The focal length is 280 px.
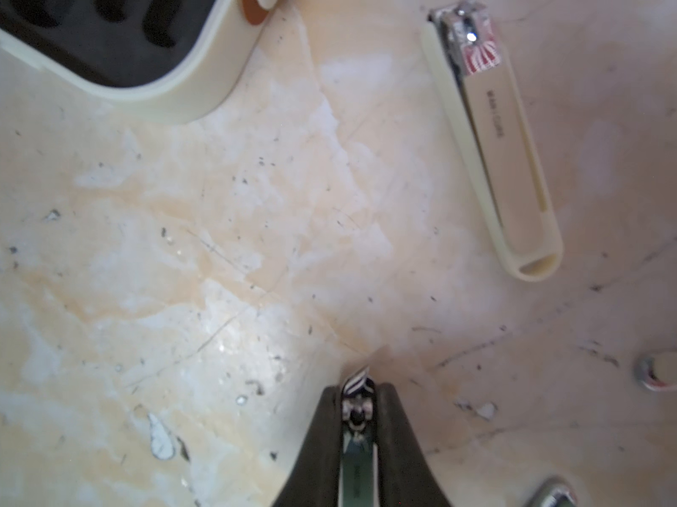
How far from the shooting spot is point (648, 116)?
0.095 metres

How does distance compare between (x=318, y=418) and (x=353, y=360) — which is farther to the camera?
(x=353, y=360)

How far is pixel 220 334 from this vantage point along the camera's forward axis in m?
0.102

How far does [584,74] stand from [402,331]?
10.6 cm

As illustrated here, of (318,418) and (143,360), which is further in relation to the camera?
(143,360)

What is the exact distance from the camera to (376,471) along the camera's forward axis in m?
0.091

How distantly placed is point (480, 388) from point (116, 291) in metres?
0.132

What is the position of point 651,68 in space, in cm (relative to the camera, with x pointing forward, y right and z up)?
(9.4, 11.1, 6.1)

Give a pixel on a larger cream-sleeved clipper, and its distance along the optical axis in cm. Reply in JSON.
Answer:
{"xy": [493, 145], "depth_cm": 8.9}

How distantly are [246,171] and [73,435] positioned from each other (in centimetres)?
10.6

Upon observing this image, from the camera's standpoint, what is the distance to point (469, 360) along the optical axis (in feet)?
0.326

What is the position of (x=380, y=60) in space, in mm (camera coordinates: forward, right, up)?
(97, 15, 62)

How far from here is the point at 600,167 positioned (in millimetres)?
96

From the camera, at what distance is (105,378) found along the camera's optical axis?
0.343ft

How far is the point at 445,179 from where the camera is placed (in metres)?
0.097

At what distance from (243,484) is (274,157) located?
10.8 cm

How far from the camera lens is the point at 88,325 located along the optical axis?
10.4 cm

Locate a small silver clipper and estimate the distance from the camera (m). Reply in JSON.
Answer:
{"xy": [356, 465], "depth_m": 0.090}
